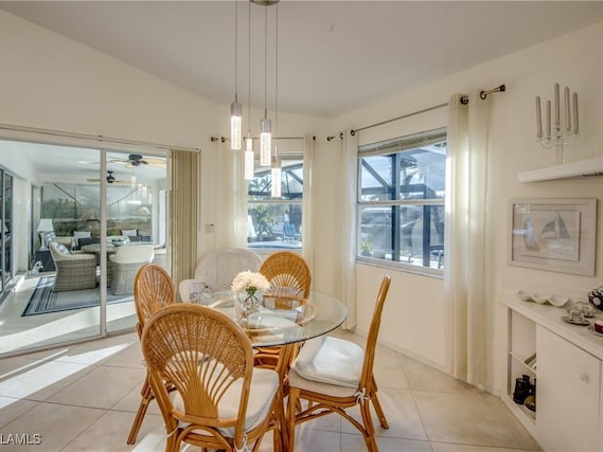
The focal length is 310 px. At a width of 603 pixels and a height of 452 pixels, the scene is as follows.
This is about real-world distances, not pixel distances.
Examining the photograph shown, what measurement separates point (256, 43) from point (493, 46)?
5.98 feet

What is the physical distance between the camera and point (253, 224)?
422cm

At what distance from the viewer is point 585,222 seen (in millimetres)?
1918

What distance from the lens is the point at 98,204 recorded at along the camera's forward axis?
338 centimetres

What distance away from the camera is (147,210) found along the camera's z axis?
374 cm

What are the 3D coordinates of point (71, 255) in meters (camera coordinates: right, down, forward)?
(-2.48, 0.32, 3.37)

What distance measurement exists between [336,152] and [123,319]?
326 cm

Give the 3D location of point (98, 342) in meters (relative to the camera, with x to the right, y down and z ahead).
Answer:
(-2.16, 1.24, 3.31)

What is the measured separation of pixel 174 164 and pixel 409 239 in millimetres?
2821

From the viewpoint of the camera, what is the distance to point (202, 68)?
10.1 feet

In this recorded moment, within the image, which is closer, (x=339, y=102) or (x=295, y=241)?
(x=339, y=102)

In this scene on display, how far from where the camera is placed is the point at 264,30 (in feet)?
7.70

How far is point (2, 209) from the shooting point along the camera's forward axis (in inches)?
116

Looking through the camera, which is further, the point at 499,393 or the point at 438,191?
the point at 438,191

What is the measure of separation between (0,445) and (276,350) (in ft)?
5.58

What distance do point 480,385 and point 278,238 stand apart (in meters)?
2.73

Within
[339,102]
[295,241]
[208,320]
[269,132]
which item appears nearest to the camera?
[208,320]

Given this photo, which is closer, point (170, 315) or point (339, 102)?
point (170, 315)

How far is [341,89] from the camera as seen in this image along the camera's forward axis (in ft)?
10.5

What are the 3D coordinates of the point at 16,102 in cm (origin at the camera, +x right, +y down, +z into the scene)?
(-255, -111, 281)

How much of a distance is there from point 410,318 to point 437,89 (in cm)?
222

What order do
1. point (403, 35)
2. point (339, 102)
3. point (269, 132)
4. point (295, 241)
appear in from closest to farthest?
point (269, 132)
point (403, 35)
point (339, 102)
point (295, 241)

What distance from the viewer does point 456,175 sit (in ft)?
8.33
